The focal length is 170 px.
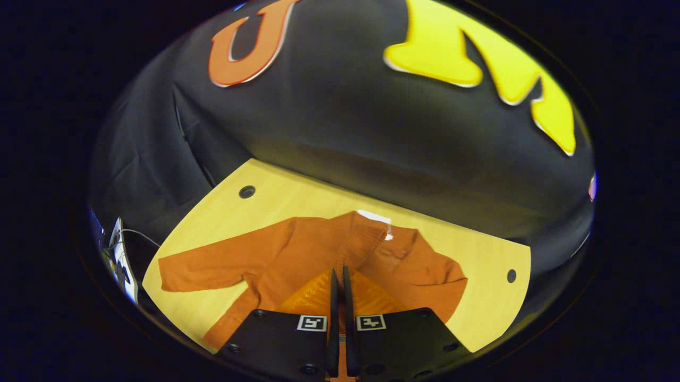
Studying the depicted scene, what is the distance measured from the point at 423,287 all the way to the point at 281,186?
1.540 feet

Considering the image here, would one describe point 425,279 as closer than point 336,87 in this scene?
No

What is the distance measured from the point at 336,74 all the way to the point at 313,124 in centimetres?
12.0

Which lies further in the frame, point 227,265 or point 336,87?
point 227,265

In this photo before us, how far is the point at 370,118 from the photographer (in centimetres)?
23.6

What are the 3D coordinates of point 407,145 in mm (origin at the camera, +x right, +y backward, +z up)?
(106, -249, 91)

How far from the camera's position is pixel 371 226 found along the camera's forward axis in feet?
1.267

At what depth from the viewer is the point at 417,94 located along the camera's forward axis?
0.174 m

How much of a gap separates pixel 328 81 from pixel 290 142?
0.612ft

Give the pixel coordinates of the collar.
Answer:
(371,225)

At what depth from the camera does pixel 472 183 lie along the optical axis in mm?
249

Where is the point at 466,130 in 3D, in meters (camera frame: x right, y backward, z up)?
(0.177, -0.178, 0.103)

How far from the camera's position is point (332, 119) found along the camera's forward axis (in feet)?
0.867

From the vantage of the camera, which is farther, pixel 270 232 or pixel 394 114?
pixel 270 232

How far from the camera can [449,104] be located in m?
0.163

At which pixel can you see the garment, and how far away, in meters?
(297,254), 0.327 meters

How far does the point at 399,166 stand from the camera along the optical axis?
0.295 m

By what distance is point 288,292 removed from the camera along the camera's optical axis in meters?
0.266

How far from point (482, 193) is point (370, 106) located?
0.275 m
